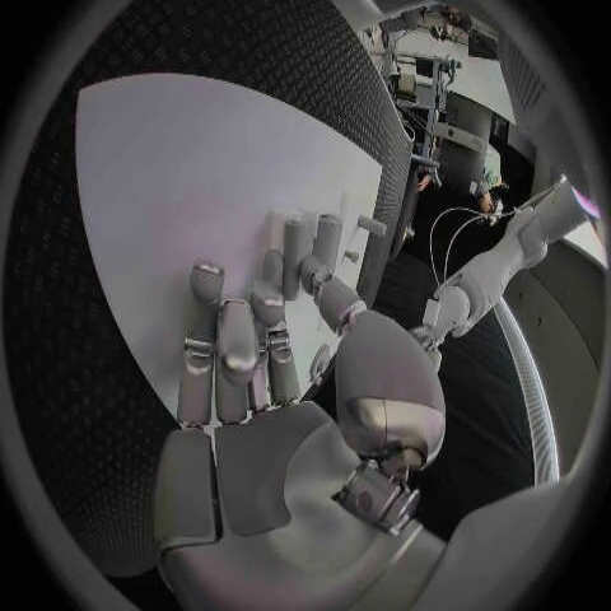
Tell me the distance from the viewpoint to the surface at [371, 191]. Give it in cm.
Around 26.1 centimetres.

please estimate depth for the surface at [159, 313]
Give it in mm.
It's about 80 millimetres away.

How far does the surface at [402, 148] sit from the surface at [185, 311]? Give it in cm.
I'd say 57.6 centimetres.

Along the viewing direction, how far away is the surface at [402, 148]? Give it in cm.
35.7 centimetres.

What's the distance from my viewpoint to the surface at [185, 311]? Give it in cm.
About 9.4 centimetres from the camera.

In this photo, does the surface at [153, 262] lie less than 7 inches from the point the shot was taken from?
Yes

